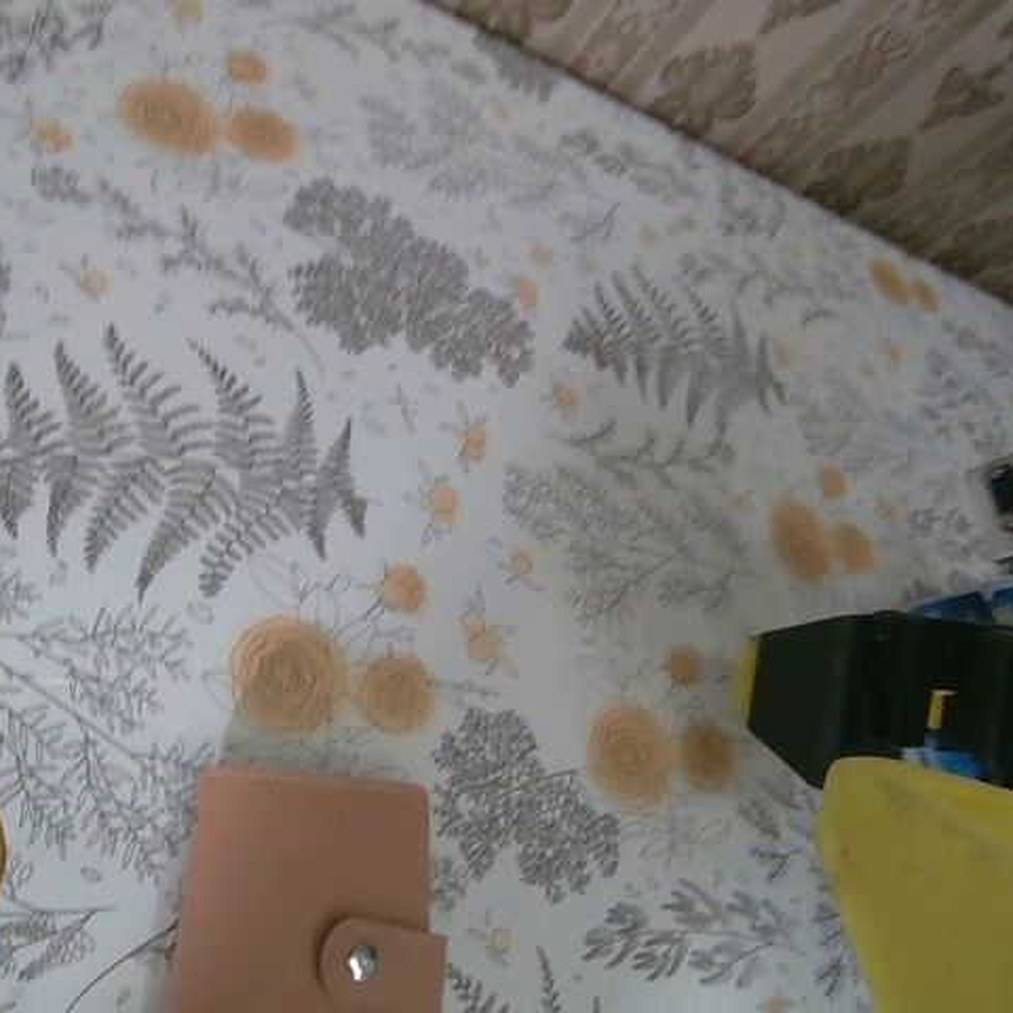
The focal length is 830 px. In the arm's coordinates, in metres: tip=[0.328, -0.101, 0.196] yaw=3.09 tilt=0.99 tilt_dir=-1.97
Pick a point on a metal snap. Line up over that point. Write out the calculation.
Metal snap: pixel (359, 963)
Spot straight below the gripper: (125, 867)
Error right in the picture ≈ 0.064 m
Error up in the picture ≈ -0.026 m
Picture right, in the arm's axes = (cos(yaw), sin(yaw)) = (cos(3.09), sin(3.09)) = (-0.999, 0.052)
Picture up, in the arm's axes = (-sin(yaw), cos(yaw)) = (-0.052, -0.999)
Move = error right × picture right + error up × picture up = 0.064 × (-0.999, 0.052) + (-0.026) × (-0.052, -0.999) = (-0.063, 0.029) m
Goal = tip + move = (0.328, -0.101) + (-0.063, 0.029) = (0.265, -0.072) m
Distance to move = √((-0.063)² + 0.029²) = 0.069 m
Already lined up (within 0.02 m)? 0.069 ≥ 0.02, so no
